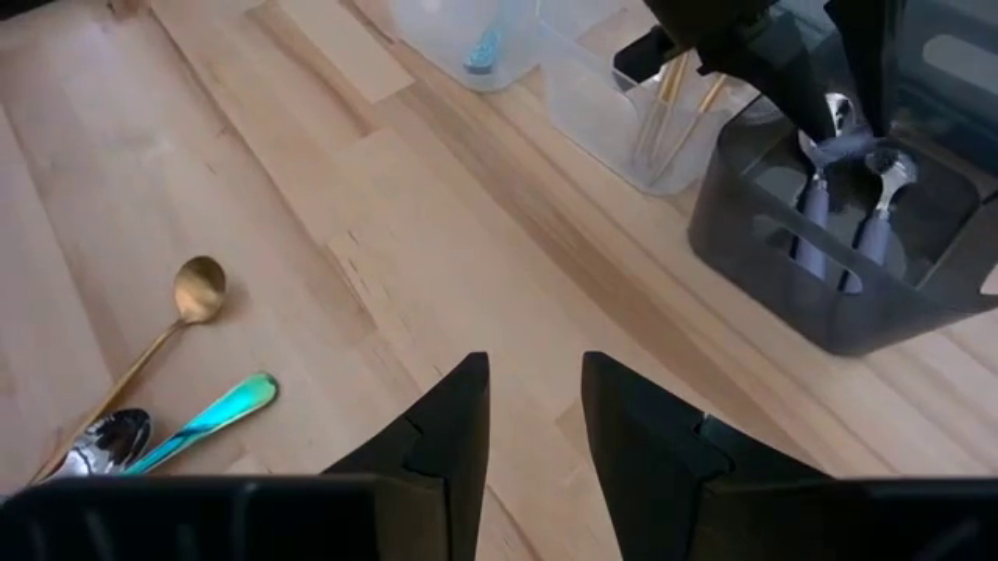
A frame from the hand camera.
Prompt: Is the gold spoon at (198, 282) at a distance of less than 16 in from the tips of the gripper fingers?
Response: Yes.

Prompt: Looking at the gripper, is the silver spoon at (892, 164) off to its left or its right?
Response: Right.

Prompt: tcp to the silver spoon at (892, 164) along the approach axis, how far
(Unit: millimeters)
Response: 242 mm.

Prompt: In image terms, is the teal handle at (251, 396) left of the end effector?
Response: Yes.

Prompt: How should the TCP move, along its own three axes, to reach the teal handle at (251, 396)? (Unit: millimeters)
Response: Left by 143 mm, down by 97 mm and forward by 138 mm.

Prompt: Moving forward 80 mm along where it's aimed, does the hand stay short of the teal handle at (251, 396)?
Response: Yes.

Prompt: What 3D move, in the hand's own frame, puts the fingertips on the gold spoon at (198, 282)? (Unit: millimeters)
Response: Left by 186 mm, down by 48 mm and forward by 183 mm.

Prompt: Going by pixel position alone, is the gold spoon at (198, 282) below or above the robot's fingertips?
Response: Above.

